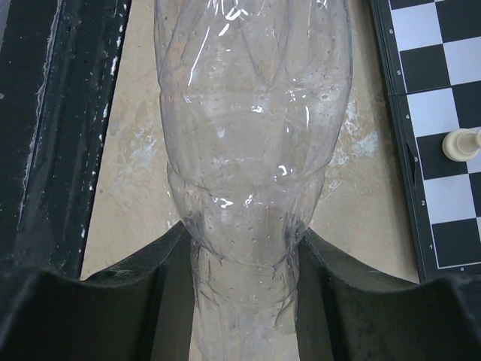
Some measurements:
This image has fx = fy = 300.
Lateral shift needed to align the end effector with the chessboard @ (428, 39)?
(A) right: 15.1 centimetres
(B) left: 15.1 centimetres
(A) right: 15.1 centimetres
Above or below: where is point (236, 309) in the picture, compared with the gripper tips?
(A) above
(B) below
(B) below
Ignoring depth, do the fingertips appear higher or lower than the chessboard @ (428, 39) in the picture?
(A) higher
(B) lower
(B) lower
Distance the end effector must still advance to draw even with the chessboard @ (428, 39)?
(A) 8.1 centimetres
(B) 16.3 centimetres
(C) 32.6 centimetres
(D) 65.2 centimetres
(B) 16.3 centimetres
